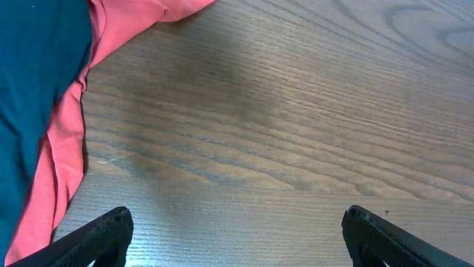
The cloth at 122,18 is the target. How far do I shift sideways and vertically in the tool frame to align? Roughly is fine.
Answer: The gripper should go 4 in to the left and 3 in up.
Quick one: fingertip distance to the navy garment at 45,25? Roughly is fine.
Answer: 8 in in a straight line.
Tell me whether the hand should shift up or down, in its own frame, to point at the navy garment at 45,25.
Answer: Move the gripper up.
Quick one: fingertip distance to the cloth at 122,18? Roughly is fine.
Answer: 8 in in a straight line.
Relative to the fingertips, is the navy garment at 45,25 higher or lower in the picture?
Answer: In the picture, the navy garment at 45,25 appears higher than the fingertips.
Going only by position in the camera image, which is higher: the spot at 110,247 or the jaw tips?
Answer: In the camera image, the jaw tips appear higher than the spot at 110,247.
